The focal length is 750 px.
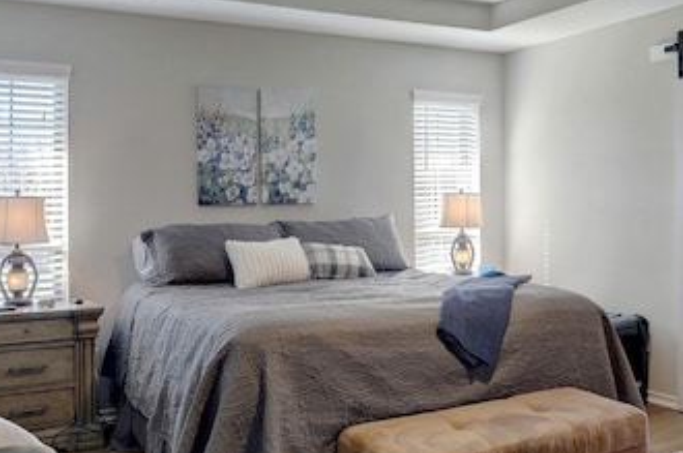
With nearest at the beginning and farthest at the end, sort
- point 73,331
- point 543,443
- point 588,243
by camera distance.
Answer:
1. point 543,443
2. point 73,331
3. point 588,243

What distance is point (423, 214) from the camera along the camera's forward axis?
5.69 metres

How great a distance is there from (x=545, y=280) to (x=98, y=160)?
10.7ft

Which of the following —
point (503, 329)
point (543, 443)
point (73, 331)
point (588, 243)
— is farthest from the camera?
point (588, 243)

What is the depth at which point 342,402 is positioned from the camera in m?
2.90

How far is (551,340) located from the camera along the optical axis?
3.34 meters

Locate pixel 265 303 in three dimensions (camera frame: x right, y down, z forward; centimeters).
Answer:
(-33, 35, 348)

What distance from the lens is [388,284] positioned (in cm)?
413

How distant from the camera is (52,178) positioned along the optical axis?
14.9 feet

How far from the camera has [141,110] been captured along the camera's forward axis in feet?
15.5

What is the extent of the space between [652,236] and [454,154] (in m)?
1.71

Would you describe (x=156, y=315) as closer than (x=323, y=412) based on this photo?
No

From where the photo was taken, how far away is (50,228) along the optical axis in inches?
179

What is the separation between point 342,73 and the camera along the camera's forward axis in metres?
5.31

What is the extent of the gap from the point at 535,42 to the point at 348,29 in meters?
1.45

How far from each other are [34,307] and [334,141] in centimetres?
221

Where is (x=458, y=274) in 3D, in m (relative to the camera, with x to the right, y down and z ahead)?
(0.84, 0.34, 5.28)

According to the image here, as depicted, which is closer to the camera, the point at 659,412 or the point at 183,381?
the point at 183,381

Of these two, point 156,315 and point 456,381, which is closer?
point 456,381

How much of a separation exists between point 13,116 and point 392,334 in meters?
2.71

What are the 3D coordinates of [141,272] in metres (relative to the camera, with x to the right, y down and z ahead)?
(-1.17, 0.26, 4.57)

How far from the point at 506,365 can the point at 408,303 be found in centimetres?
50

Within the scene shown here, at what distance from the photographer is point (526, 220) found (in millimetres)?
5777
